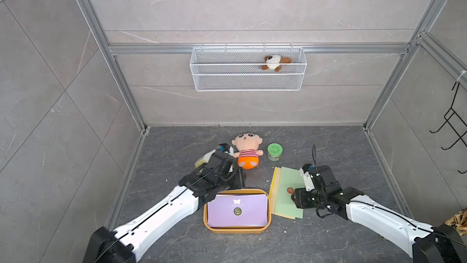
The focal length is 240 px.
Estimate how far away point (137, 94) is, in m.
1.121
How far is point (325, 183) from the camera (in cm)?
68.2
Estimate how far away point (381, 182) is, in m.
1.024
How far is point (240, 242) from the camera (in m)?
0.861
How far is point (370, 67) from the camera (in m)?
1.019
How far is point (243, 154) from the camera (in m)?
1.037
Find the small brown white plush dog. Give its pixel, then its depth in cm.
(274, 62), 88.3 cm
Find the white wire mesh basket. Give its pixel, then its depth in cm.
(264, 68), 90.0 cm
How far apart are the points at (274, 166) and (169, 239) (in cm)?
52.0
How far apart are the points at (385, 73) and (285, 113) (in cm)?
46.7
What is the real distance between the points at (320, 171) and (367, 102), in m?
0.675
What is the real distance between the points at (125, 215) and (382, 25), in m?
1.221
